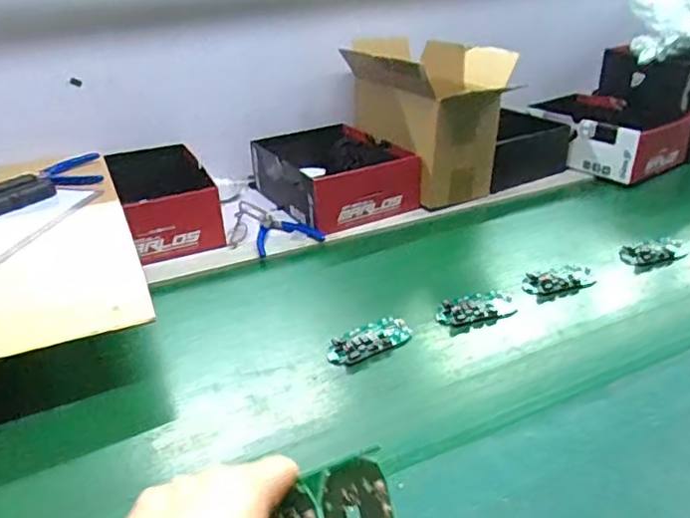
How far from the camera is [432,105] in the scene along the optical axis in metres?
0.814

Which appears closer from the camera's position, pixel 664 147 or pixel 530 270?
pixel 530 270

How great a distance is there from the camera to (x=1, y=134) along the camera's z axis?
0.846 meters

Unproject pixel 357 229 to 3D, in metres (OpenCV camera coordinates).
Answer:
(0.019, -0.043, 0.861)

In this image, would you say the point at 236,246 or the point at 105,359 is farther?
the point at 236,246

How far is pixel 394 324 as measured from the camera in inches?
25.67

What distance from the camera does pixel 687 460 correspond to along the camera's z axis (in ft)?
1.597

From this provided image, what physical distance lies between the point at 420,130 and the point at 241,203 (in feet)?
0.983

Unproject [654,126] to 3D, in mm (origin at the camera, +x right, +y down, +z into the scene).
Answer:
(508, -218, 964)

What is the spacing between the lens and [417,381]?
58.9 cm

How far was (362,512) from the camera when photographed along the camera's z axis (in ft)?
1.210

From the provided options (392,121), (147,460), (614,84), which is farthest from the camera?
(614,84)

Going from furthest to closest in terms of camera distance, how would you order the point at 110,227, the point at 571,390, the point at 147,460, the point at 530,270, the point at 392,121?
the point at 392,121 > the point at 530,270 > the point at 110,227 > the point at 571,390 > the point at 147,460

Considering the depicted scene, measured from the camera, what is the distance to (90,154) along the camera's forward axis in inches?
33.70

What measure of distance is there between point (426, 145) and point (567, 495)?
51.9 centimetres

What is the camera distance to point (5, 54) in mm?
815

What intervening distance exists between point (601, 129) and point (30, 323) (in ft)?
2.739

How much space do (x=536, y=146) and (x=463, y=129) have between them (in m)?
0.265

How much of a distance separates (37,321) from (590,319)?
23.05 inches

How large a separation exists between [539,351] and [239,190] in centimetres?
56.9

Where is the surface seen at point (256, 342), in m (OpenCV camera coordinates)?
(-0.097, 0.091, 0.646)

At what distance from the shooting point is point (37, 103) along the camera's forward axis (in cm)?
84.7

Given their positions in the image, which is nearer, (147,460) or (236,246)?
(147,460)
